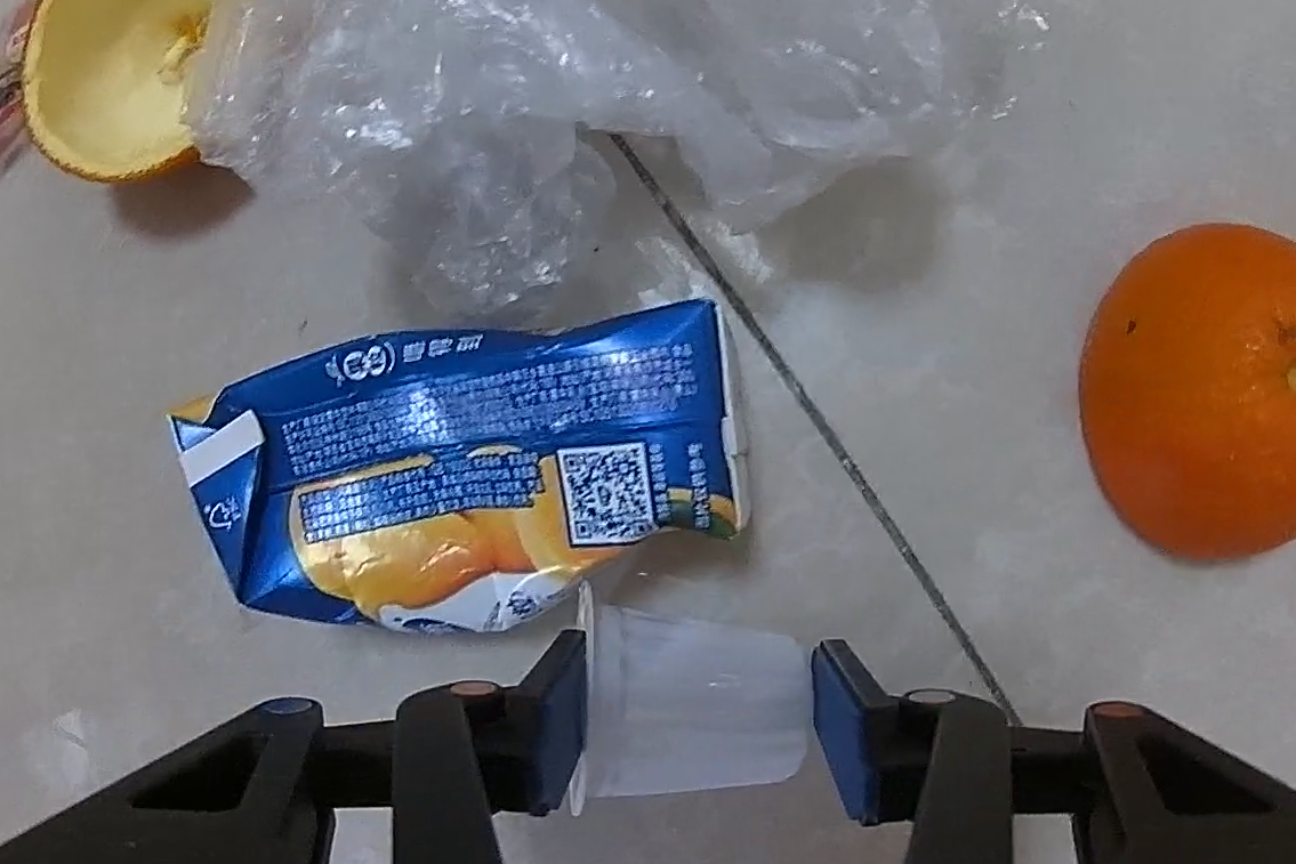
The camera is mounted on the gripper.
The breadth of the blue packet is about 2.3 inches.
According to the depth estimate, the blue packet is 6.1 inches from the camera.
